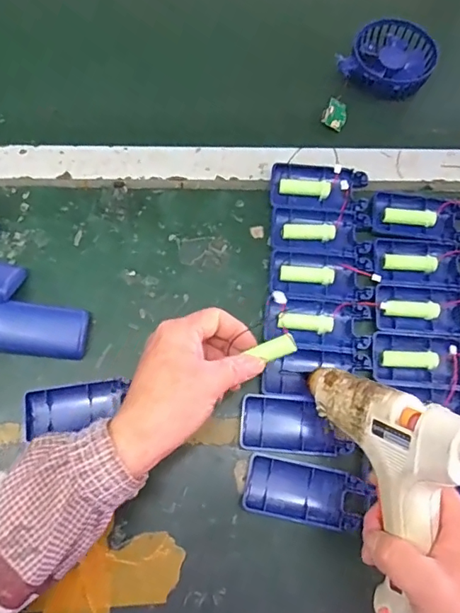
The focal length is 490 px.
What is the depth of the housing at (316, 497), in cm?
40.2
